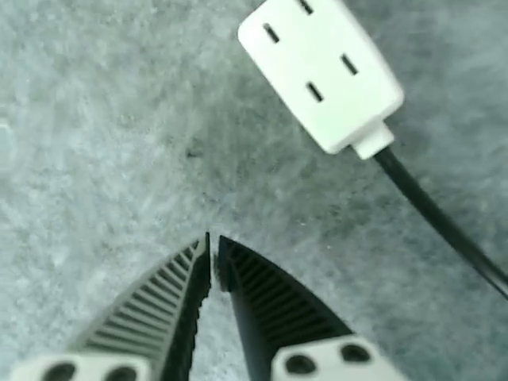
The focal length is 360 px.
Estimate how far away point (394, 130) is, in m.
0.124
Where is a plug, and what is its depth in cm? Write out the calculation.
Position in the image: (321, 63)
Edge pixels: (285, 103), (371, 40)
Size in the image = √((371 - 285)² + (103 - 40)²) = 107 px
Physical size ≈ 3.0 cm
Distance = focal length · physical size / size in the image = 360 · 3.0 / 107 = 10.1 cm
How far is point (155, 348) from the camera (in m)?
0.077
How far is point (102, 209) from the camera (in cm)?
14.9
